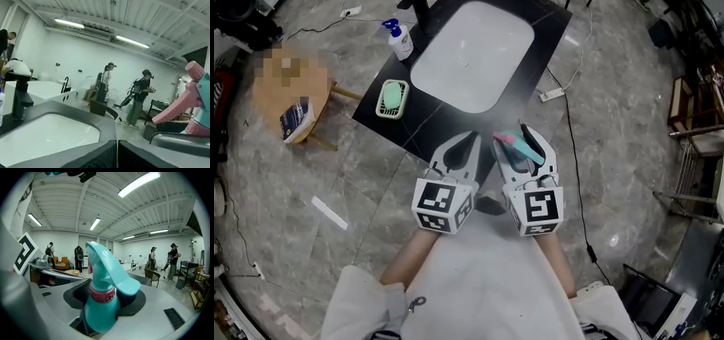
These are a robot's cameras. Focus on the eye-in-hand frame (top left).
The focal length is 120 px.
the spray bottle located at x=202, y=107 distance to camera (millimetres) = 98
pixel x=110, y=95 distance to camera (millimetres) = 4671
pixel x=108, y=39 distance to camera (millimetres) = 4459
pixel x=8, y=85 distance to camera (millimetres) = 1349
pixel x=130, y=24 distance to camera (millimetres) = 3317
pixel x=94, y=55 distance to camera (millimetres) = 4709
